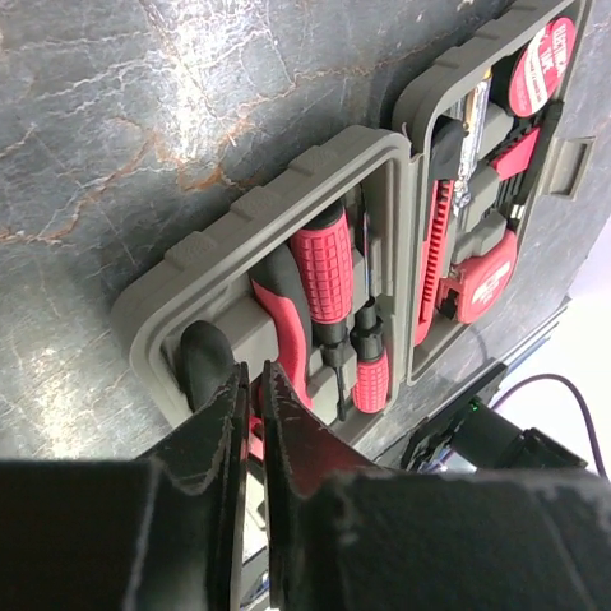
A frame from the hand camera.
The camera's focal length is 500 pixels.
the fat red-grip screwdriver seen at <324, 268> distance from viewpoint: 179mm.
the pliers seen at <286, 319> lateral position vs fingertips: 11mm right.
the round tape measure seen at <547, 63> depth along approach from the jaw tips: 144mm.
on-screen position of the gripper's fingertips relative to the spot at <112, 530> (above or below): Above.
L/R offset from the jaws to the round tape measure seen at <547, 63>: 130mm right.
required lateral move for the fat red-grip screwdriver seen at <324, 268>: Right.
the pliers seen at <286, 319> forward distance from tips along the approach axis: 33mm.
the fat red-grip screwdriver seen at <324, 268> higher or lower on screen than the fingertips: Higher.
